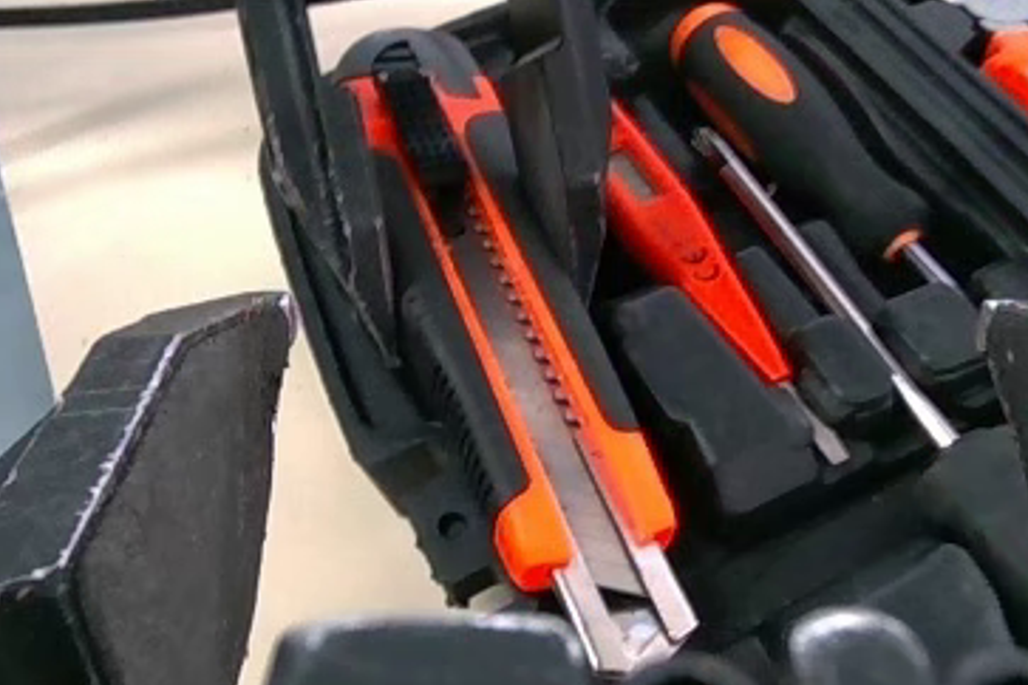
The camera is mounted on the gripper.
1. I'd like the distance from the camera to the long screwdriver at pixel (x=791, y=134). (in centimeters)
approx. 25.5 centimeters
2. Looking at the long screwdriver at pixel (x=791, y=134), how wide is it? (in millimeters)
approx. 21 millimeters
